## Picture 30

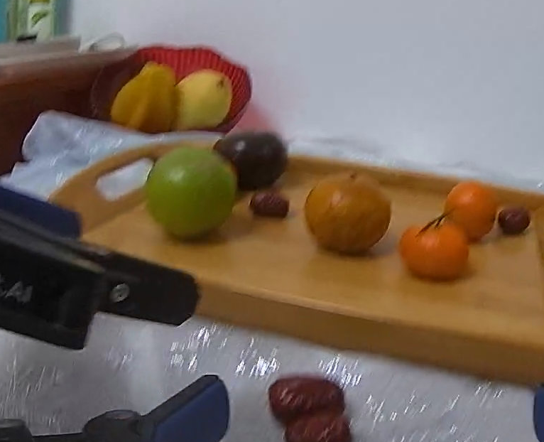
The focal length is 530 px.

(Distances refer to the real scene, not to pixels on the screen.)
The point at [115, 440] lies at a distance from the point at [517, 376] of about 19.1 cm.
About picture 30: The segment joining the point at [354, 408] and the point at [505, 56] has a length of 61.3 cm.
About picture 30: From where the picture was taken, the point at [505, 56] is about 65.7 cm away.
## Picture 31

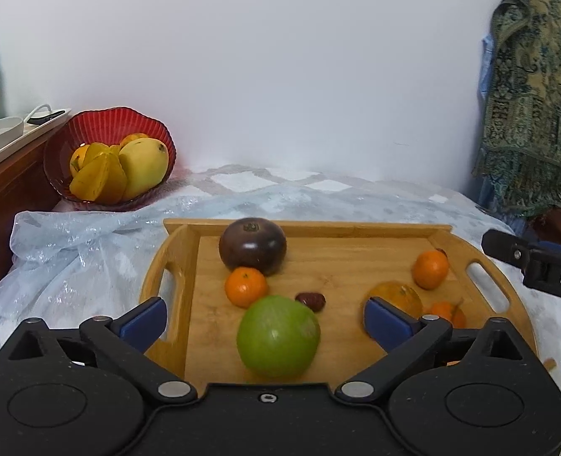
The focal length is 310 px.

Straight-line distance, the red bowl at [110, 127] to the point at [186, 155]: 17.3 cm.
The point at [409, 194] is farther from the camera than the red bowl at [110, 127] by 11.4 cm.
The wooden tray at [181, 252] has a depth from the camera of 30.0 cm.
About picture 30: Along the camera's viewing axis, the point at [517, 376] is 21.2 cm out.
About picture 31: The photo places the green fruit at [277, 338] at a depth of 18.8 cm.
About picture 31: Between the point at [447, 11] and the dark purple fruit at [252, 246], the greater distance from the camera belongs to the point at [447, 11].
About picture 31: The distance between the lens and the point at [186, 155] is 60.7 cm.
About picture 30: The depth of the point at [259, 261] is 32.3 cm.
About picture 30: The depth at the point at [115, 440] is 8.2 cm.
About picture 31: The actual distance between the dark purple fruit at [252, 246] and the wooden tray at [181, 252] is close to 7.5 cm.
